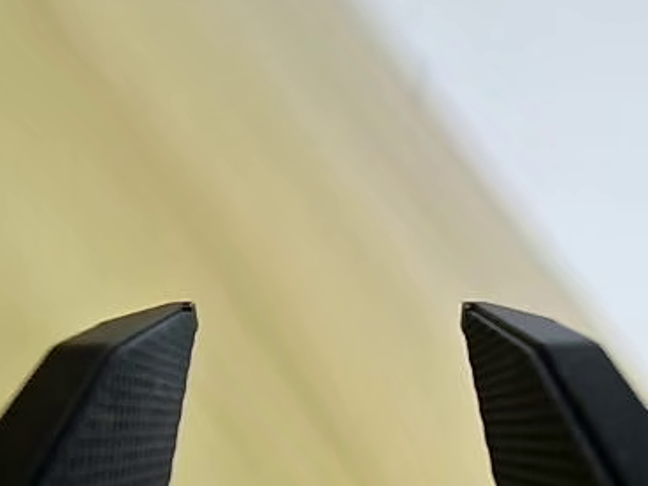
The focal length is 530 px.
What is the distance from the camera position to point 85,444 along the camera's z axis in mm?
61

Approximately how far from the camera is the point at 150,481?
0.256ft

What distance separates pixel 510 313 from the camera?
0.089m

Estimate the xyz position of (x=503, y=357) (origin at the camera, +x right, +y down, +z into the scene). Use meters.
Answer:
(0.027, 0.017, 0.078)

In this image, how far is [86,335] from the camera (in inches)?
3.07

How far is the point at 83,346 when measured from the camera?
72mm

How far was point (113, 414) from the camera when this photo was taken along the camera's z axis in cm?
6.8

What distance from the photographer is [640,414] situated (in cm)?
6.0

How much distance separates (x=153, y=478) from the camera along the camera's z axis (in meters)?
0.080

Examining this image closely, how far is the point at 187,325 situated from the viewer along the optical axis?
0.097m
